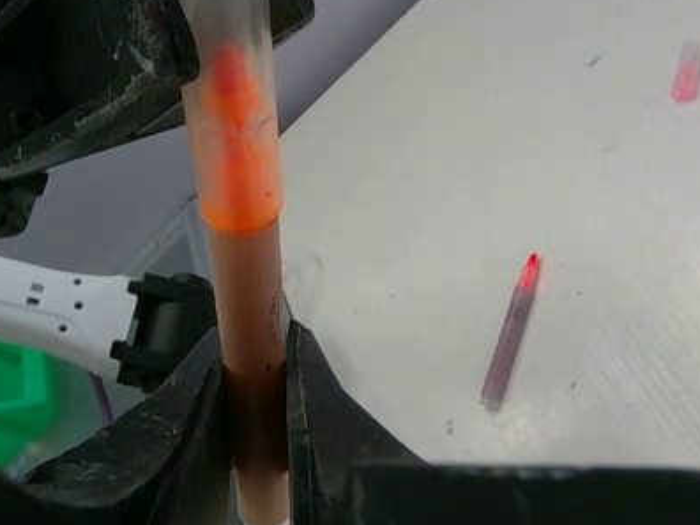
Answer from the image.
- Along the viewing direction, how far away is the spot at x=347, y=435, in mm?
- 88 mm.
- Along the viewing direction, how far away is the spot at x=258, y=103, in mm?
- 88 mm.
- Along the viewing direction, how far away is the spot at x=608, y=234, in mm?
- 451 mm.
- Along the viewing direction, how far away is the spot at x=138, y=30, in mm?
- 81 mm.
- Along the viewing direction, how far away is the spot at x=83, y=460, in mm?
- 76 mm.
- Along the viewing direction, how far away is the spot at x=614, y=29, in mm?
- 516 mm.
